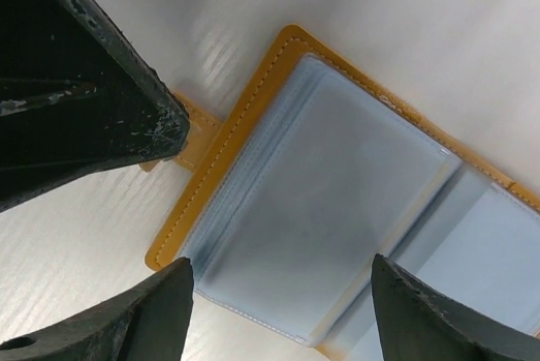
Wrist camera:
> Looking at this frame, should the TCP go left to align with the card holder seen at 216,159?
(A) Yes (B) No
A
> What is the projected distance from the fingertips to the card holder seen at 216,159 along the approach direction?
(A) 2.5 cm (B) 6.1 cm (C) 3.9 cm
A
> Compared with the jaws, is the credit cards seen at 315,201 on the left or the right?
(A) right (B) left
A
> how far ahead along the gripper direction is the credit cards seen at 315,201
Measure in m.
0.015 m
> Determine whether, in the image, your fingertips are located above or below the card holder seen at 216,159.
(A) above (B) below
B
